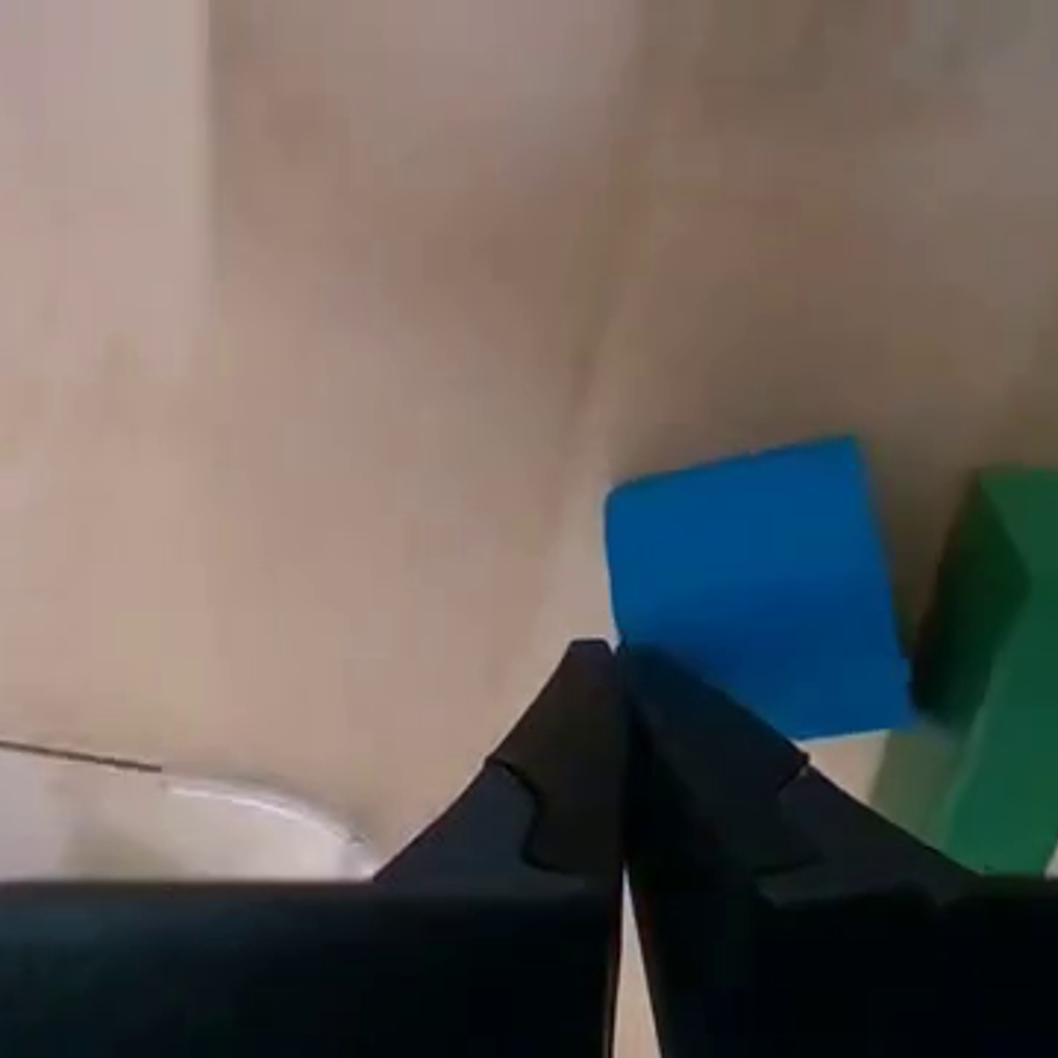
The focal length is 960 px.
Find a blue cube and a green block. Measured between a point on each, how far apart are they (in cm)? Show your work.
Blue cube: pixel (750, 583), depth ≈ 10.2 cm
Green block: pixel (1030, 662), depth ≈ 9.6 cm
Offset in the image plane ≈ 2.8 cm
Depth offset = 10.2 - 9.6 = 0.6 cm
Straight-line distance = √(offset in the image plane² + depth offset²) = √(2.8² + 0.6²) = 2.9 cm
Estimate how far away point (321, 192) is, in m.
0.104
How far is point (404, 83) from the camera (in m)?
0.097
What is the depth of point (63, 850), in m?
0.174
